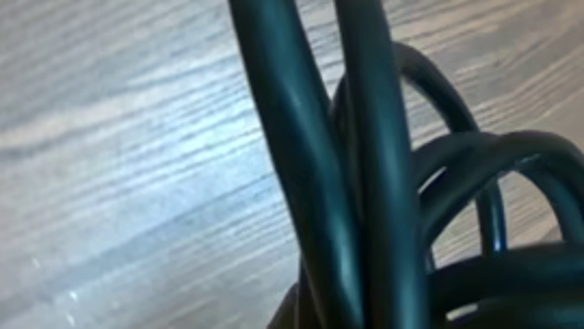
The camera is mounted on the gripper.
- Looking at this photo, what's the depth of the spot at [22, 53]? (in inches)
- 14.2 in.
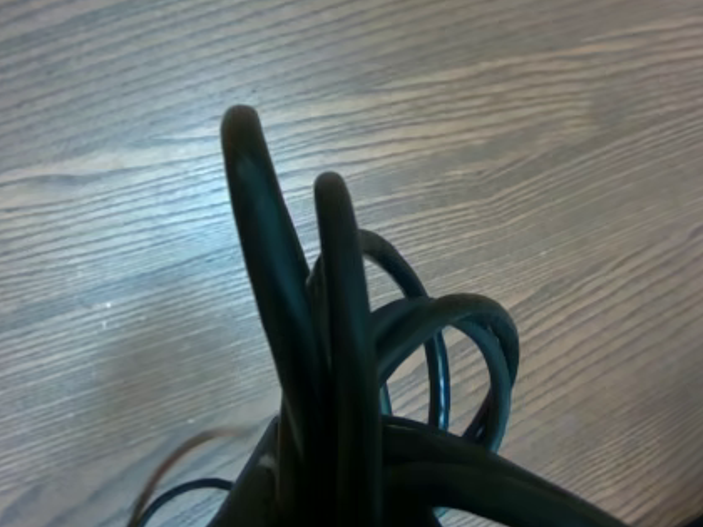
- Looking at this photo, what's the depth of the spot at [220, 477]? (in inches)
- 12.2 in.
